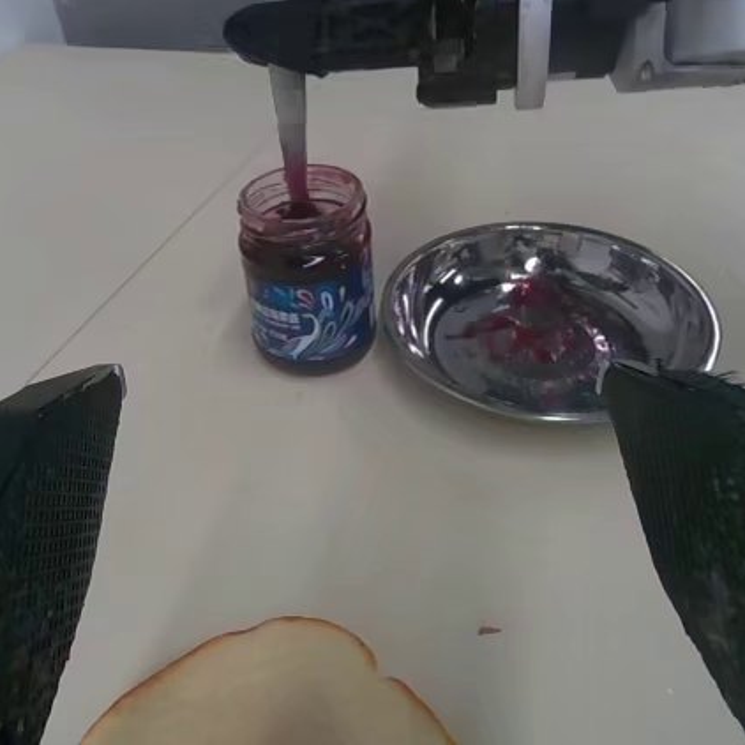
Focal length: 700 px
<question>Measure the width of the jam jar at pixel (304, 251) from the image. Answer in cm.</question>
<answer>5.3 cm.</answer>
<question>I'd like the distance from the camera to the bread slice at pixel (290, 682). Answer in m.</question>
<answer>0.200 m.</answer>
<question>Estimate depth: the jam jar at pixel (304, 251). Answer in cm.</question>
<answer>28.0 cm.</answer>
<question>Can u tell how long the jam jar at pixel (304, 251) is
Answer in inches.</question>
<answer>3.1 in.</answer>
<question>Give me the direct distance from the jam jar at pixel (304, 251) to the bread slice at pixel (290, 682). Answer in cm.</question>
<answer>15.5 cm.</answer>
